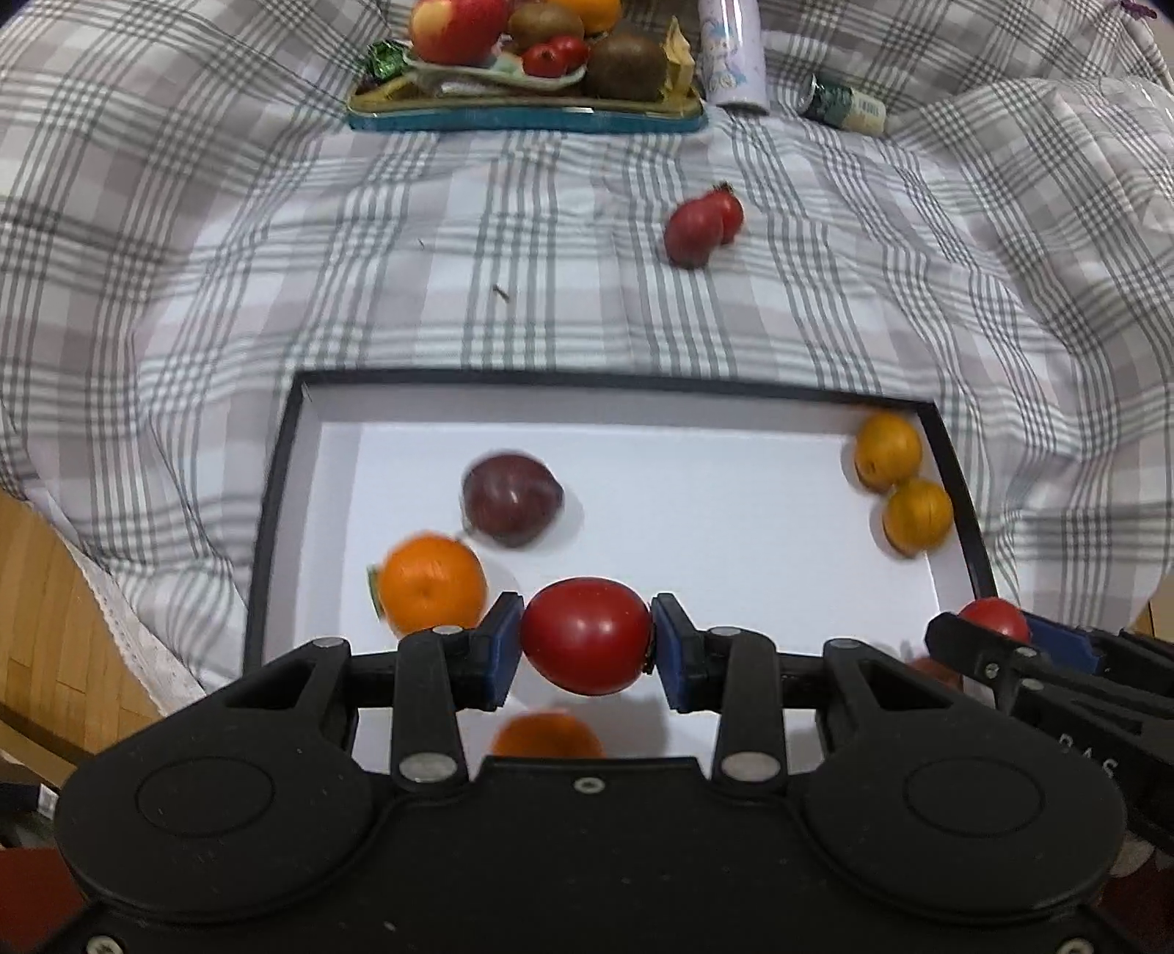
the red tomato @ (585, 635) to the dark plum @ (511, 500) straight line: 3.9 inches
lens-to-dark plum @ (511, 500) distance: 8.5 inches
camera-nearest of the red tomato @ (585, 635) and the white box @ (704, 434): the red tomato
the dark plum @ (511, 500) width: 1.6 inches
